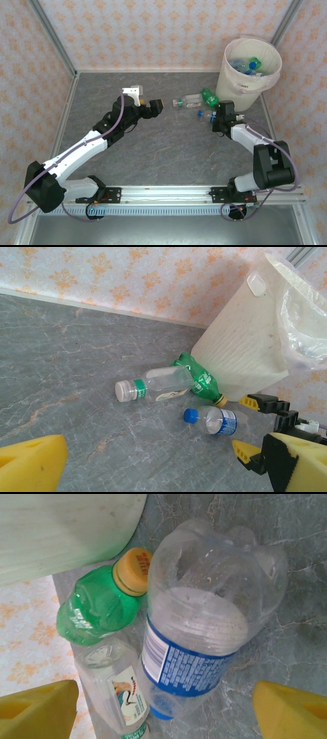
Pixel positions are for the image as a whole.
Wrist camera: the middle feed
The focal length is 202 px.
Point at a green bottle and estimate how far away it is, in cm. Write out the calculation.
Pixel: (199, 381)
Opposite edges: (176, 359), (223, 403)
Apparent size = √((223 − 176)² + (403 − 359)²) = 64 px
Physical size ≈ 15.6 cm
Distance from the camera = focal length × physical size / apparent size = 202 × 15.6 / 64 = 49.2 cm
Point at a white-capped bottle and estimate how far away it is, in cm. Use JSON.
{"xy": [153, 386], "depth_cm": 39.7}
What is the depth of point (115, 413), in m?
0.375
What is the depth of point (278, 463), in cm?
8.1
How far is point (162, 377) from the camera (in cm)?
41.2
